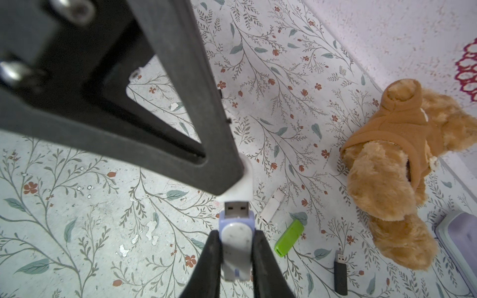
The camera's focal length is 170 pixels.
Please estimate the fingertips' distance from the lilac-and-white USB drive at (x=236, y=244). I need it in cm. Around 1.1 centimeters
